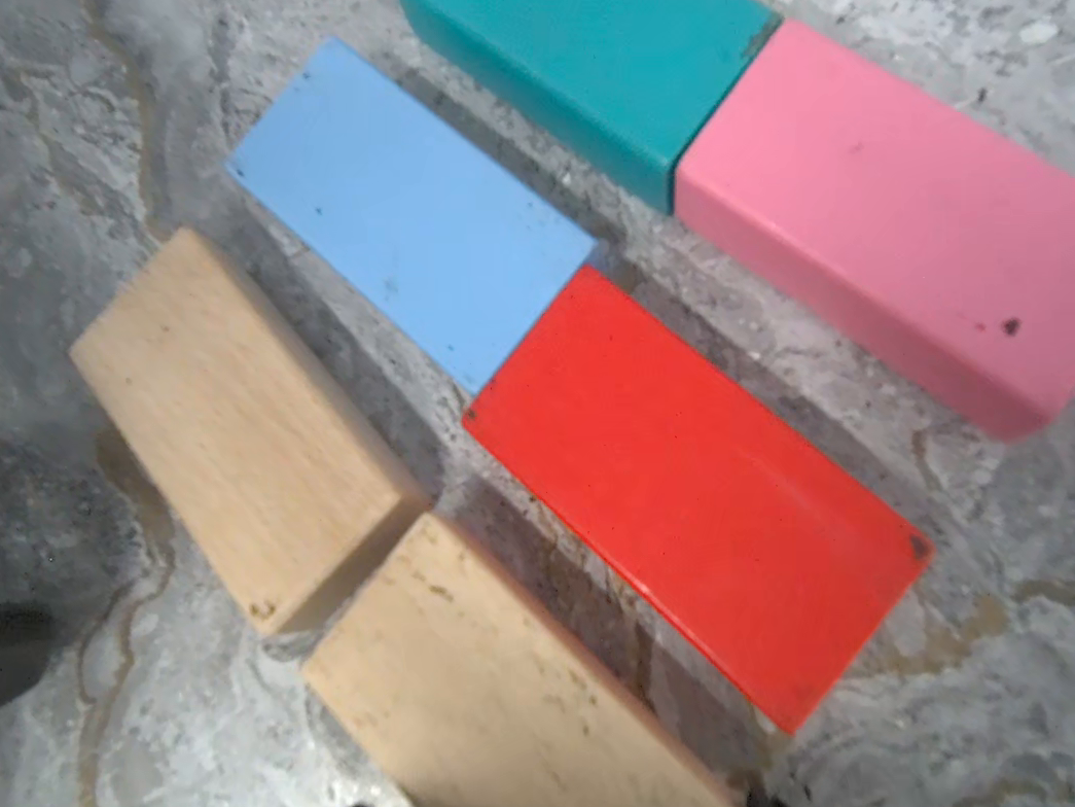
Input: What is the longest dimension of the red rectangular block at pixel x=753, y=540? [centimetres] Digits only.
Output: 5.9
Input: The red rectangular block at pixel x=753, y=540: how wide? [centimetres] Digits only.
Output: 2.8
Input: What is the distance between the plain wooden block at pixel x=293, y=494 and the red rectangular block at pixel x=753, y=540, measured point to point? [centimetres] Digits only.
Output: 6.5
